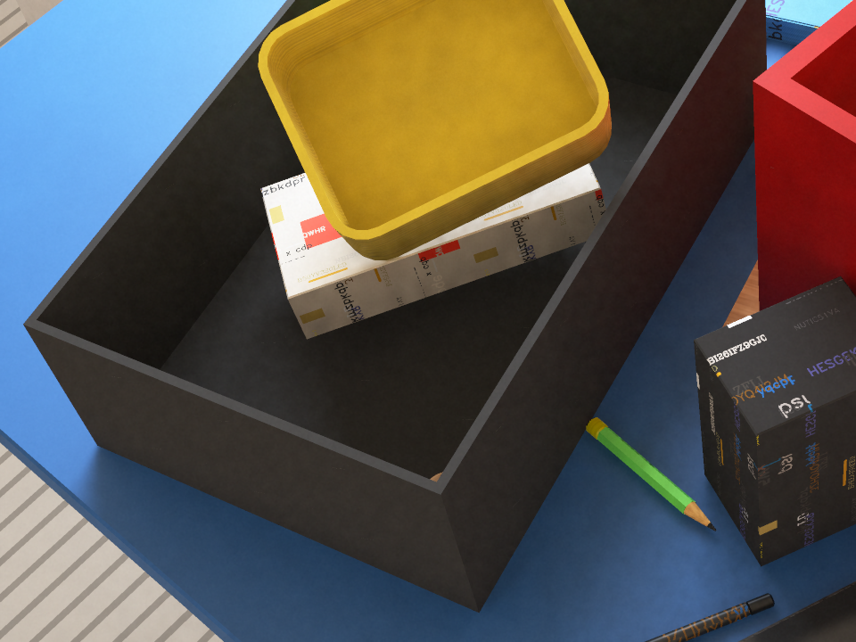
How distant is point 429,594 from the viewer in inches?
34.52

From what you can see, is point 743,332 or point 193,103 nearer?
point 743,332

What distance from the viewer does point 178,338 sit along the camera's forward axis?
1005 mm

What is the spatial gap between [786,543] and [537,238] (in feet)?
0.71

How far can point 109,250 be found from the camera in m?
0.92

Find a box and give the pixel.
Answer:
[783, 419]

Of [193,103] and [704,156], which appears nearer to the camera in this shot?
[704,156]

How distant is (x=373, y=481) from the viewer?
31.54 inches

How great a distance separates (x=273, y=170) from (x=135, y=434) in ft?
0.67

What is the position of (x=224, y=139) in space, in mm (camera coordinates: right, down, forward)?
(-121, -108, 981)

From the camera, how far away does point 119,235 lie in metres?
0.92

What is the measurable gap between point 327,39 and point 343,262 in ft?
0.41

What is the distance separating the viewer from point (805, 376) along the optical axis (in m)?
0.77

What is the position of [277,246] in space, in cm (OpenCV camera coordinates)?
(-8.6, -4.2, 94.3)

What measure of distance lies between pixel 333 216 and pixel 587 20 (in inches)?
10.86

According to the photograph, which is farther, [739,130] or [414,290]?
[739,130]

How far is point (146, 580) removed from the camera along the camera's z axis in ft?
6.59

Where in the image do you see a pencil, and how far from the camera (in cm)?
(646, 471), 88.8 cm

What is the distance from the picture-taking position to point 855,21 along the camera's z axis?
2.521 ft
